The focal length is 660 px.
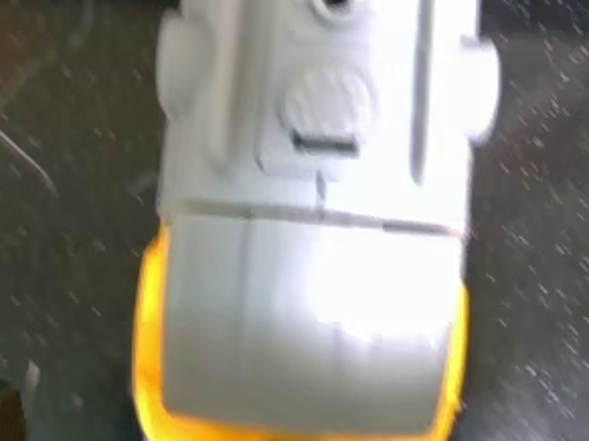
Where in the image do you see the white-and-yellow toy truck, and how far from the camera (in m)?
[318, 172], 0.085 m

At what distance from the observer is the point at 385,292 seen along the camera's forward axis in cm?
8.5

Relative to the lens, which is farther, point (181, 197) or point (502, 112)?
point (502, 112)

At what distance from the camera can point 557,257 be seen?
0.153m

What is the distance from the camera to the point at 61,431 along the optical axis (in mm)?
147

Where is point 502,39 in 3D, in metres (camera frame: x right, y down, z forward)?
(0.051, -0.044, 0.161)

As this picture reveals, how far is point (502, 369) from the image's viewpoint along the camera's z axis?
0.150m

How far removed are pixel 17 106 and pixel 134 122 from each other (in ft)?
0.093

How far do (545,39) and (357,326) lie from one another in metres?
0.110

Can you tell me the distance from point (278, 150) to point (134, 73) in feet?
0.284

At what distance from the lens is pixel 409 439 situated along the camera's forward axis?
87 millimetres

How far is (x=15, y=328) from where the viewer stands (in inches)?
5.91

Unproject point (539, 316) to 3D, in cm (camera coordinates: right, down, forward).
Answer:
(5.7, 2.2, 15.1)

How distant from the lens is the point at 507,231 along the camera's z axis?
0.154 meters

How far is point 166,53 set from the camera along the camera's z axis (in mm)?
94

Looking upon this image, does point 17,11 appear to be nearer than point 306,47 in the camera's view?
No

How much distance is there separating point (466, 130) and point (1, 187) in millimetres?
113
